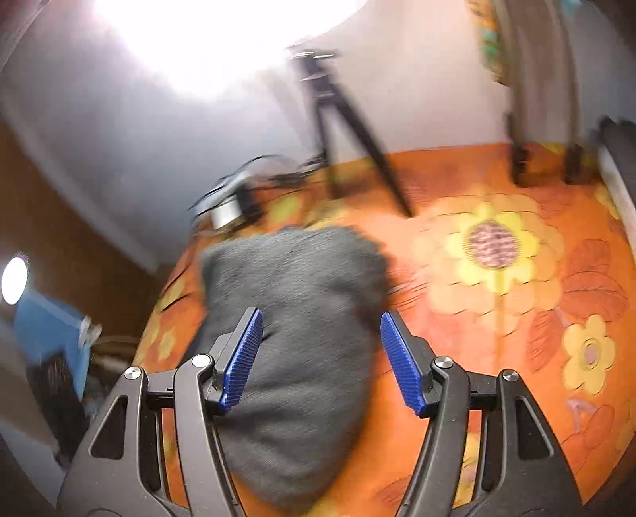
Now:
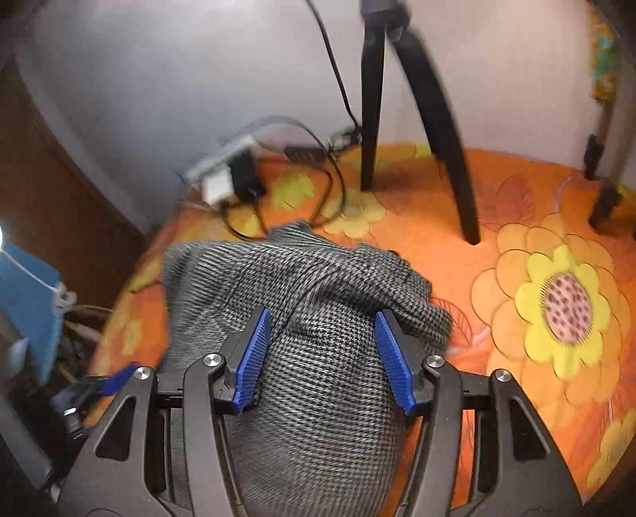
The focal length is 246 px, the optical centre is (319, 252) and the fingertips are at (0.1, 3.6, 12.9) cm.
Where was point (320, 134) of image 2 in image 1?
[297, 162]
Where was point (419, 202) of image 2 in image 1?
[372, 198]
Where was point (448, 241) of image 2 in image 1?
[393, 220]
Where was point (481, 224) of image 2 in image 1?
[416, 203]
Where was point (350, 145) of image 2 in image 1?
[319, 167]
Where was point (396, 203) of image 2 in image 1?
[356, 201]
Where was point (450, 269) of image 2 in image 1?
[395, 237]
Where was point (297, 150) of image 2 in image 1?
[282, 177]
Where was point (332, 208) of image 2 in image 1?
[313, 215]
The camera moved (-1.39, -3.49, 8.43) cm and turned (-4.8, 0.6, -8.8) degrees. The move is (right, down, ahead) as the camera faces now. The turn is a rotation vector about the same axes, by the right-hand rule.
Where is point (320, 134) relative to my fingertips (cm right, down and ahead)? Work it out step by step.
In image 1: (297, 162)
Lens distortion: small
Corrected for the turn = (297, 162) rotated by (4.8, -0.6, 8.8) degrees = (310, 135)
Disparity in x = 310 - 320 = -10 px
Pixels from centre = 310 - 319 = -9 px
Depth = (focal length * move right - pixels from centre * move ahead) / disparity = (246 * (-1.39) - (-9) * 8.43) / (-10) = (-341.94 - (-75.87)) / (-10) = -266.07 / (-10) = 26.6 cm
Right of the camera ~ 0.2 cm
Down from the camera ~ -13.9 cm
From the fingertips = (right, down, depth) - fingertips = (0.2, -13.9, 26.6) - (0.1, 3.6, 12.9) = (0.1, -17.5, 13.7) cm
Would the fingertips close on that exact spot? no
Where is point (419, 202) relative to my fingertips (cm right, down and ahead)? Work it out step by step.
In image 1: (372, 198)
Lens distortion: too large to triangulate
Estimated depth ~ 19.4 cm
Right of the camera ~ 8.6 cm
Down from the camera ~ -4.2 cm
From the fingertips = (right, down, depth) - fingertips = (8.6, -4.2, 19.4) - (0.1, 3.6, 12.9) = (8.5, -7.8, 6.5) cm
Would the fingertips close on that exact spot? no
